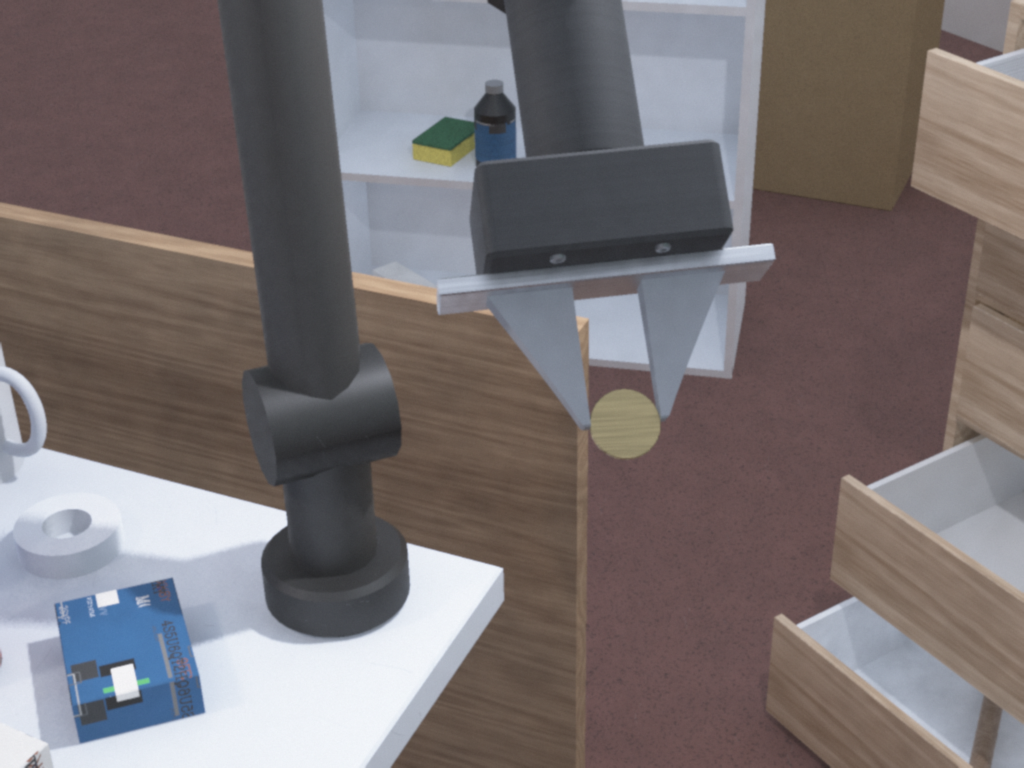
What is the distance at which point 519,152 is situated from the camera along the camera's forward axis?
264.6cm

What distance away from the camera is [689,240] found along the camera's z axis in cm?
50.8

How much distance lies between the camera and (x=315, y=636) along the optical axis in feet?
3.181

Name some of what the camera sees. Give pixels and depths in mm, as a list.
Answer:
- box [128,660]: 909 mm

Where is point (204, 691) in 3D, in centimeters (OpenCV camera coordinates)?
(-17.9, 17.9, 93.0)

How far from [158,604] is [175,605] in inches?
0.41

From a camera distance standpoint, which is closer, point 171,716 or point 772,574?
point 171,716

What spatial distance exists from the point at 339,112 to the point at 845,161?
3.449 ft

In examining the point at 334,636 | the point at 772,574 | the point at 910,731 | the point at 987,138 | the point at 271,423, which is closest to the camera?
the point at 271,423

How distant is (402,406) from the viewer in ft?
3.712

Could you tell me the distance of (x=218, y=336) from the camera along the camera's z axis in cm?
117.1

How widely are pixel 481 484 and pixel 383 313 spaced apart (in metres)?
0.143

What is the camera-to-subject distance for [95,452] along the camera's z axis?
1.290m

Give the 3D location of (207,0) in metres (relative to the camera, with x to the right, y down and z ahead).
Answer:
(-0.829, -1.044, 4.344)

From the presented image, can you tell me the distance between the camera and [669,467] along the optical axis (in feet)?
7.967

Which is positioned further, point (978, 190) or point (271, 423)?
point (978, 190)

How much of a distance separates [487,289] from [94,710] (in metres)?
0.484

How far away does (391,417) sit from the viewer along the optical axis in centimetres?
91.3
